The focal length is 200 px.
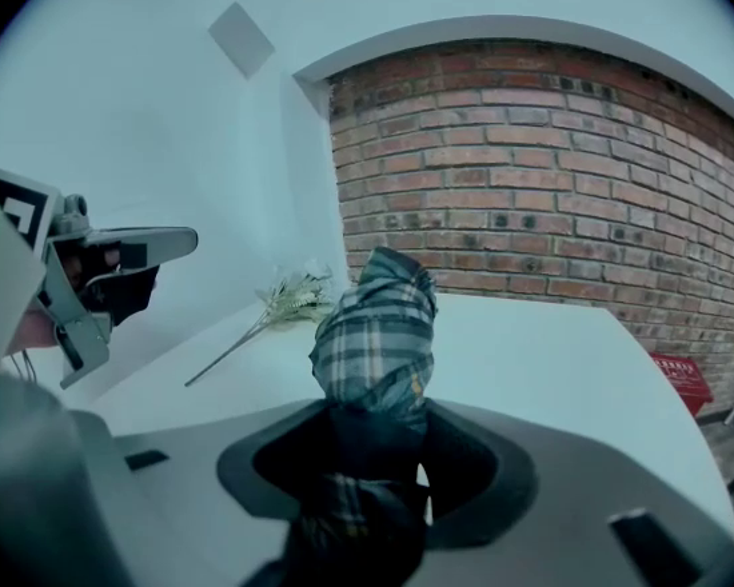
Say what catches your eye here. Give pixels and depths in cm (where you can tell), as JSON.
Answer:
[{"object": "white table", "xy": [567, 348]}, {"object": "umbrella", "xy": [377, 331], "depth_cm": 9.6}]

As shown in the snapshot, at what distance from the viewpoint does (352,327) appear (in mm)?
98

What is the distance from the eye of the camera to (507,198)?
0.453 meters

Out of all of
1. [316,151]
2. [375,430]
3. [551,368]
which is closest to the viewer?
[375,430]

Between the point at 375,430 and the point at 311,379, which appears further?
the point at 311,379

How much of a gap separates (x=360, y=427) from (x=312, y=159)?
70.6 cm

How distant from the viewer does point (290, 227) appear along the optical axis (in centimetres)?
54.7

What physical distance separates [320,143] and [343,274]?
1.538 feet

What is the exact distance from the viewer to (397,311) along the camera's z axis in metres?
0.097

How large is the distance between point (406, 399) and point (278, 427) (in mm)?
57

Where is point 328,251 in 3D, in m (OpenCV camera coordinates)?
(-0.130, -0.144, 0.675)

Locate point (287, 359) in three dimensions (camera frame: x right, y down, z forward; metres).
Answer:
(-0.112, 0.093, 0.265)

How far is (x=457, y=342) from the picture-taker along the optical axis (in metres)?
0.265

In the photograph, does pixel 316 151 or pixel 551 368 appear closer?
pixel 551 368

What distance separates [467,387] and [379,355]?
161mm

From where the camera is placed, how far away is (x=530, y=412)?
14.6cm

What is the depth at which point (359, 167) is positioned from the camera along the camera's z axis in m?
0.598

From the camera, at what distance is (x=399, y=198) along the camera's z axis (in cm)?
58.3
